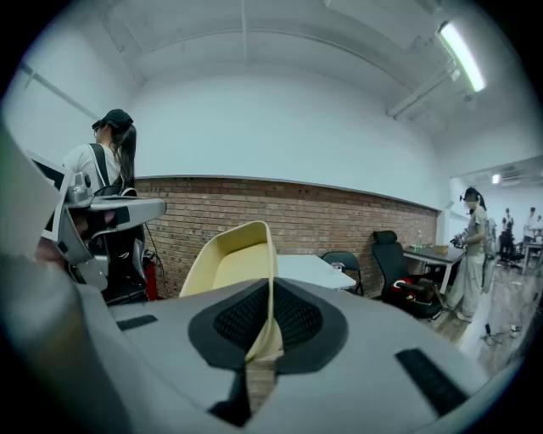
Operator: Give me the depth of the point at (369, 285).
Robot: 1.260 metres
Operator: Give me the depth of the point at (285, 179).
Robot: 1.036 metres
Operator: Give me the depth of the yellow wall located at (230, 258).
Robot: 0.189 metres
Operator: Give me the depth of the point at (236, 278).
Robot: 0.158 metres
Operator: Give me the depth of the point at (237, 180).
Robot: 1.136 metres
